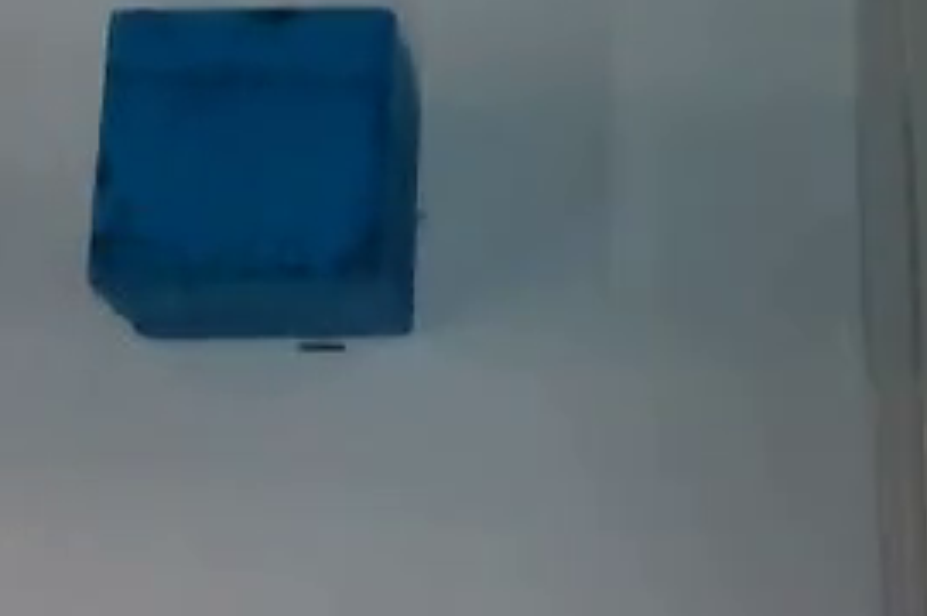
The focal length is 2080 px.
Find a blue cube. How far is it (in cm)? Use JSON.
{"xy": [258, 189], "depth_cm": 35.1}
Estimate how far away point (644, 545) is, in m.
0.380
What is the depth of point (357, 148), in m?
0.353
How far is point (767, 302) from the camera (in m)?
0.396
